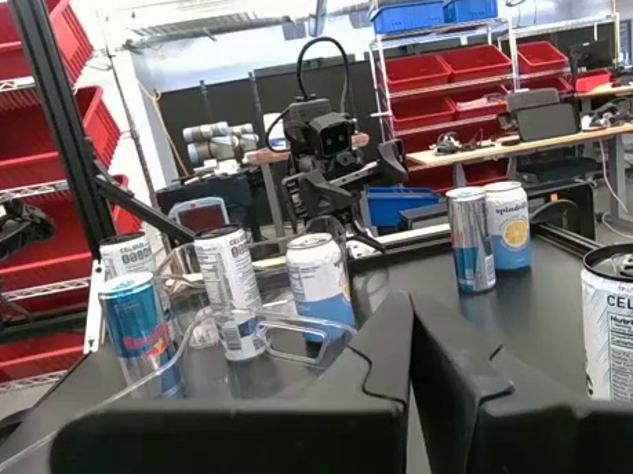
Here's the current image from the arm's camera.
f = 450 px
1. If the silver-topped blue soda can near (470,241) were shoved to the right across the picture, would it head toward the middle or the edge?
The edge.
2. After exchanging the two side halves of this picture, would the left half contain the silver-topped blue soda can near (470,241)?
Yes.
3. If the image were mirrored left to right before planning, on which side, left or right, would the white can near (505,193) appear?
Left.
